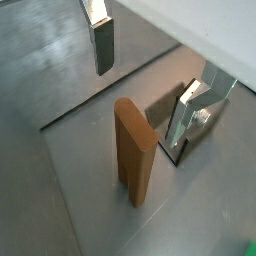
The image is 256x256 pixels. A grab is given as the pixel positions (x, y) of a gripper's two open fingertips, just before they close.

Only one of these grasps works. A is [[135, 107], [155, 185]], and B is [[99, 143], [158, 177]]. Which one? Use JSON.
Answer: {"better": "A", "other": "slips"}

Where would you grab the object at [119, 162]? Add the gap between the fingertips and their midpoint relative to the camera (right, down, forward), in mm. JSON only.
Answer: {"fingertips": [[103, 143], [162, 137]], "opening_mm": 76, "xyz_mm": [10, 11, 201]}

